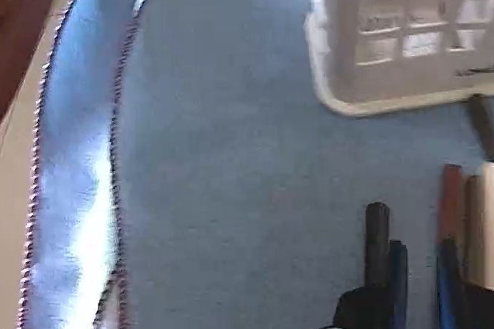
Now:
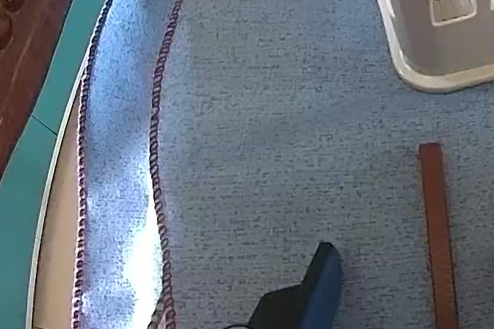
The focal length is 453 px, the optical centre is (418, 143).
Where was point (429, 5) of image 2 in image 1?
[356, 48]
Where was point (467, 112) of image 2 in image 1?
[373, 135]
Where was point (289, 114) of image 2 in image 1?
[228, 122]
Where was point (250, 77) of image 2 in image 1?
[196, 86]
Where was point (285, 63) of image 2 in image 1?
[226, 78]
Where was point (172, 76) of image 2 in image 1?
[129, 77]
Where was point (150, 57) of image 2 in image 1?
[99, 55]
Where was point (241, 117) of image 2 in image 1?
[187, 120]
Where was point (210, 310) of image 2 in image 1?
[154, 283]
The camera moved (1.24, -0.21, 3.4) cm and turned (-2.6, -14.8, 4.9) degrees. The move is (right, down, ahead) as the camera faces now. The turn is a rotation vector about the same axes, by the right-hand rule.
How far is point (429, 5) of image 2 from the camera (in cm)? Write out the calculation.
Same point in image 1: (356, 48)
Lens distortion: too large to triangulate
Estimated depth ≈ 11.7 cm
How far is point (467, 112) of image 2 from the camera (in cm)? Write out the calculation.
Same point in image 1: (373, 135)
Lens distortion: small
Without the rotation = (373, 135) rotated by (2.6, 14.8, -4.9) degrees = (489, 113)
Disparity in x = 489 - 467 = 22 px
Pixels from centre = 489 - 418 = 71 px
Depth = (focal length * move right - pixels from centre * move ahead) / disparity = (453 * 1.24 - 71 * 3.4) / 22 = (561.72 - 241.4) / 22 = 320.32 / 22 = 14.6 cm
